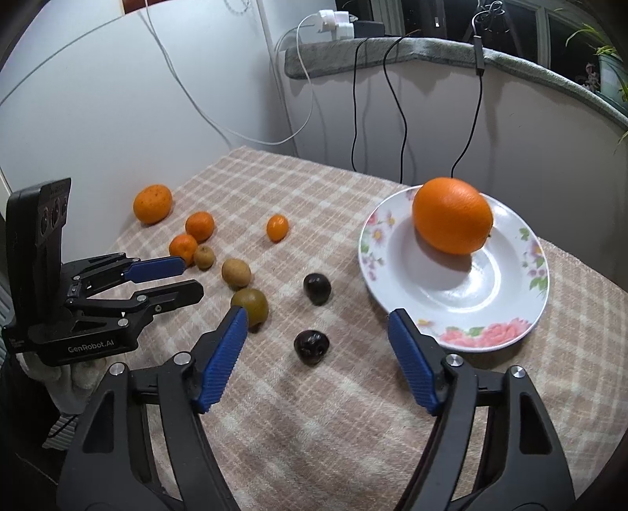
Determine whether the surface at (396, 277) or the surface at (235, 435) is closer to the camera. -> The surface at (235, 435), it seems.
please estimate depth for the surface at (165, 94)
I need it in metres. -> Close to 0.314m.
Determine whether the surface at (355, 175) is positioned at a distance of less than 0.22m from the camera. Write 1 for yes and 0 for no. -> 0
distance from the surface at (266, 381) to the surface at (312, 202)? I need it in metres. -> Best guess: 0.212m.
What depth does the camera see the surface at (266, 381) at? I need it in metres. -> Its depth is about 0.157m.
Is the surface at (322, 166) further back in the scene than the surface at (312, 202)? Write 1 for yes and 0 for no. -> 1
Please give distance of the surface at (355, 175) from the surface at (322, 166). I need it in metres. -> That's roughly 0.057m.
